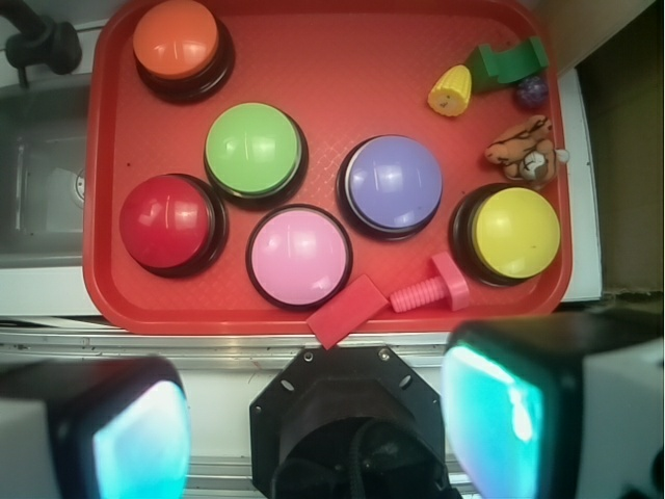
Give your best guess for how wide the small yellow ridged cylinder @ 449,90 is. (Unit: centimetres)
4.1
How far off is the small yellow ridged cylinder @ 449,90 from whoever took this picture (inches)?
10.6
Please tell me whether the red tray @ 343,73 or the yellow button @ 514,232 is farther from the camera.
red tray
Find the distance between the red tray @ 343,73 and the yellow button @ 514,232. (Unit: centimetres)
19.4
